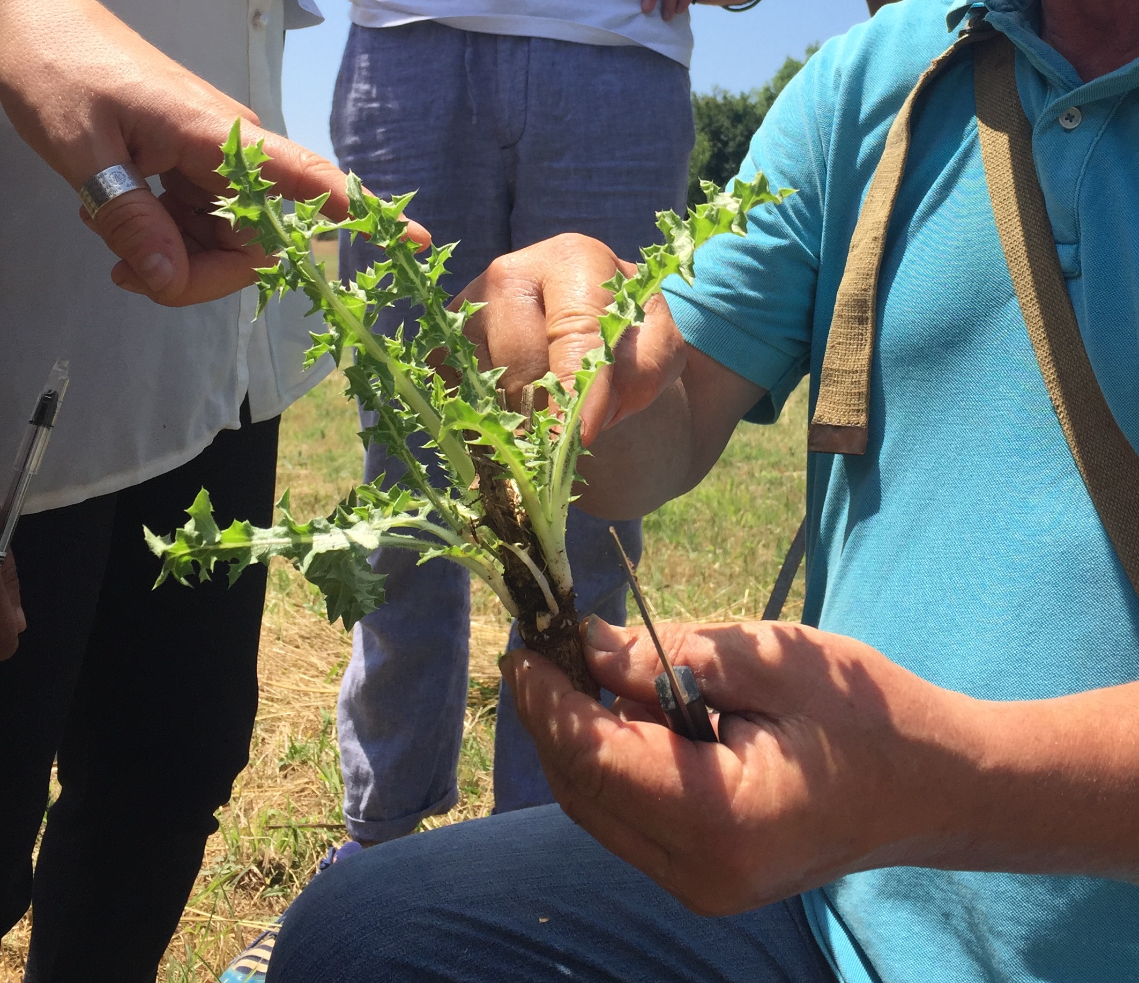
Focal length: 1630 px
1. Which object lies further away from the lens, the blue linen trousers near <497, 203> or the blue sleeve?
the blue linen trousers
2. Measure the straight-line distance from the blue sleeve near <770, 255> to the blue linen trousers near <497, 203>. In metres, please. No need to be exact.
0.5 m
